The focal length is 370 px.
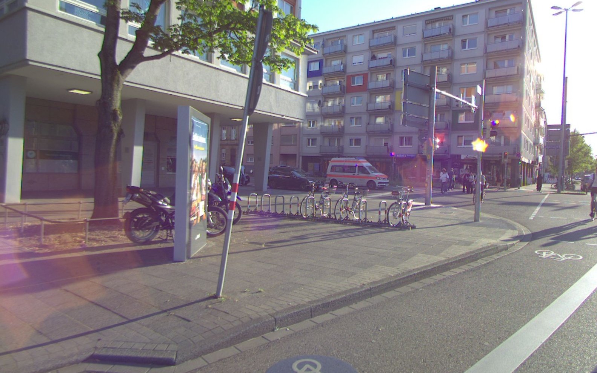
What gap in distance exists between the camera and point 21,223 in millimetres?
8950

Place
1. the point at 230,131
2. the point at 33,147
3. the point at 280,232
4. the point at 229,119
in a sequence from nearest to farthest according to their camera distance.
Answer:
the point at 280,232, the point at 33,147, the point at 229,119, the point at 230,131

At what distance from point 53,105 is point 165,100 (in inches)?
217

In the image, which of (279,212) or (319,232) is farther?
(279,212)

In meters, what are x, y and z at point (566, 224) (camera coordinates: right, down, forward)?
(7.95, 1.10, 10.79)

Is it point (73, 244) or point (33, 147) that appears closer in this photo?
point (73, 244)

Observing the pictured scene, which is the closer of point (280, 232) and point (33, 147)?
point (280, 232)

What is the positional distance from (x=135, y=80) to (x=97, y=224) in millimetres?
6289

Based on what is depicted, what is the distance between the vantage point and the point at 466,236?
8.10 m

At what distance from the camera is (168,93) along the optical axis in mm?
14521

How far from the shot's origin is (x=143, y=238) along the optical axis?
6.98 m

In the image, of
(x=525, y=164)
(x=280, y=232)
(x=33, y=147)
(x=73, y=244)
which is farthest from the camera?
(x=525, y=164)

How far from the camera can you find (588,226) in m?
10.6

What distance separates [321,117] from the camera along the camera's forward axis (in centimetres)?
5546

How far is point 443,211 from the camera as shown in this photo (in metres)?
14.4

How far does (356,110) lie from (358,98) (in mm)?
4635

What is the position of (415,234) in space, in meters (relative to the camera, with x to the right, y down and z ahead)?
(2.63, 1.03, 8.31)

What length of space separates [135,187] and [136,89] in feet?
28.6

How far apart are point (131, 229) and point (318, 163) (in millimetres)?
50591

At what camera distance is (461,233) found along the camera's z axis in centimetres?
884

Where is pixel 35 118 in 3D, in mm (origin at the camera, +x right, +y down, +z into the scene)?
(-11482, -2875, 16839)

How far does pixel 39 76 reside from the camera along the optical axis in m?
12.5

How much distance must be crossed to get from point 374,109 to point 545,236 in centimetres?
4239
